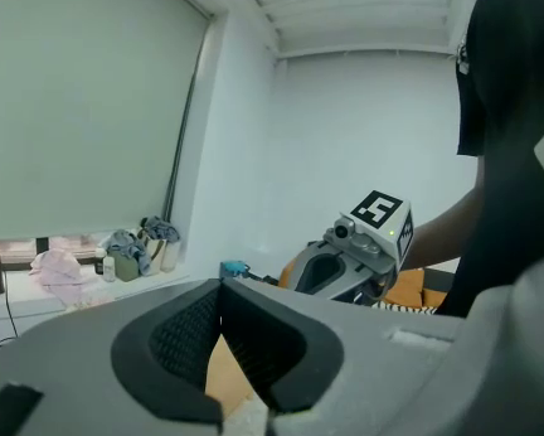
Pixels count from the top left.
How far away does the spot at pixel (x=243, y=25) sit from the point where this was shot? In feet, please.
4.1 feet.
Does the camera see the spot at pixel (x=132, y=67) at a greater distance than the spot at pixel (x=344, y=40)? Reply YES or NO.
NO.
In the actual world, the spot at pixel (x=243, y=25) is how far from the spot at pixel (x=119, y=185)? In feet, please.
6.2 feet.
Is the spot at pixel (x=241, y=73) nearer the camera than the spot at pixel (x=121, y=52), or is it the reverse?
The spot at pixel (x=121, y=52).
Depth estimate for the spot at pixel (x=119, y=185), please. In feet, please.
3.3 feet.
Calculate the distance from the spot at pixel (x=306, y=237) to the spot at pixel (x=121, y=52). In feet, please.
7.6 feet.
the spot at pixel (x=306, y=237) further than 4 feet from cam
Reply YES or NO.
YES.
